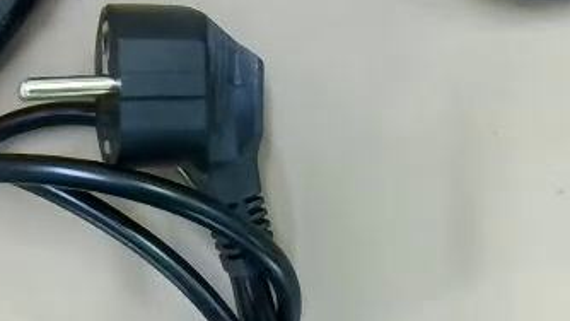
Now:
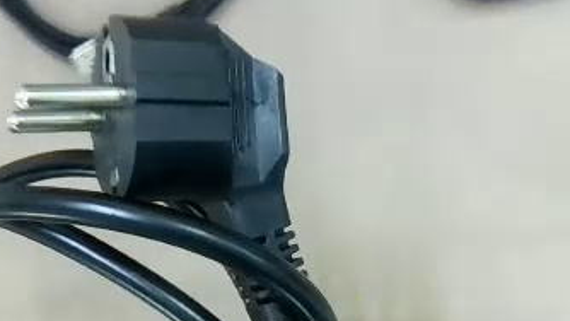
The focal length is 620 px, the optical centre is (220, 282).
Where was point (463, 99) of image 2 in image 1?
[487, 178]
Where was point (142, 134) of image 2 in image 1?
moved
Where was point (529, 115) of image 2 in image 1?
out of view
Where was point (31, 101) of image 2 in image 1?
moved
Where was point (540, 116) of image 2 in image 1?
out of view
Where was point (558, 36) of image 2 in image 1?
out of view
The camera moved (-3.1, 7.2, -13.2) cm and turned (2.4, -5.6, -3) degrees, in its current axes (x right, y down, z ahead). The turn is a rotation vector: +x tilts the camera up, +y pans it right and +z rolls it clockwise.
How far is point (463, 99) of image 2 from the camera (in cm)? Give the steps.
In image 1: (487, 178)
Lens distortion: too large to triangulate
Depth ≈ 27.7 cm
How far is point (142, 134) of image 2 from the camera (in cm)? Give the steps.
In image 1: it moved, so can't triangulate
Depth ≈ 10.9 cm
